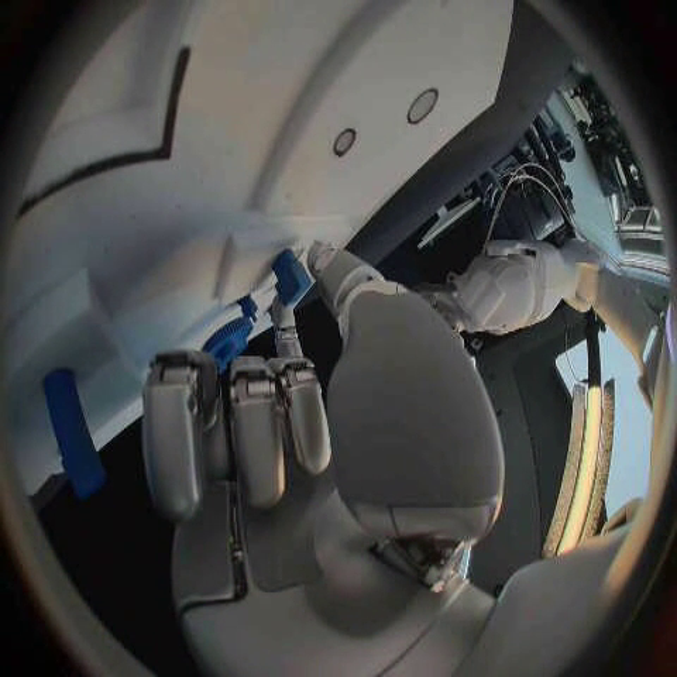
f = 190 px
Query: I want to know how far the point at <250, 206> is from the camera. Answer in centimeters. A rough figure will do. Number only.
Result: 8
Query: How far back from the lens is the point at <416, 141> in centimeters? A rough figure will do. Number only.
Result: 10
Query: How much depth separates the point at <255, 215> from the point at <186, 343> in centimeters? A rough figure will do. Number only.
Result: 5
